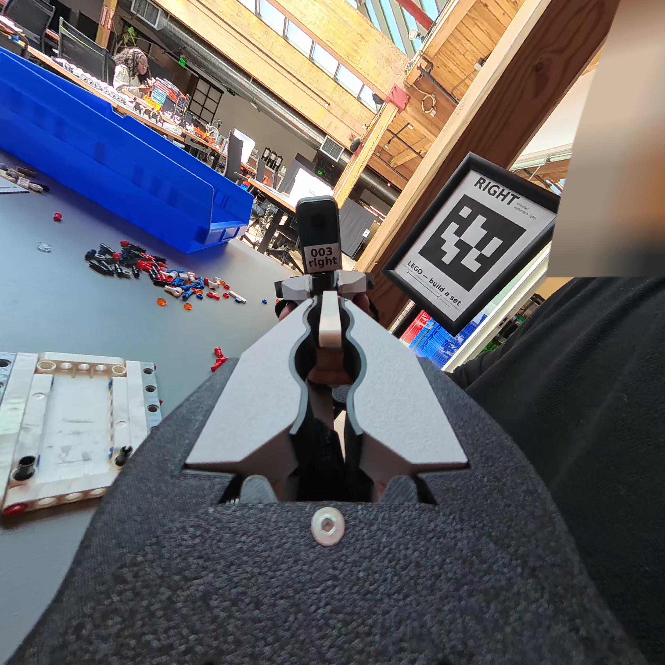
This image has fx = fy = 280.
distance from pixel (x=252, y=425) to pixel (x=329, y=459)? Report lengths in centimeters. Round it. It's about 16 cm.
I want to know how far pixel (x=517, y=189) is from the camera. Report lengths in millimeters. 543 mm from the camera.
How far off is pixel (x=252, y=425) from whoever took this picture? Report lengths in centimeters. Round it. I'd say 7 cm.
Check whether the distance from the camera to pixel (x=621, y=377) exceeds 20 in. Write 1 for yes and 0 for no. 0
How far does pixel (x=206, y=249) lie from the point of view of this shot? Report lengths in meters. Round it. About 0.46 m.
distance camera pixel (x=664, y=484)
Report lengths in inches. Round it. Estimated at 6 in.
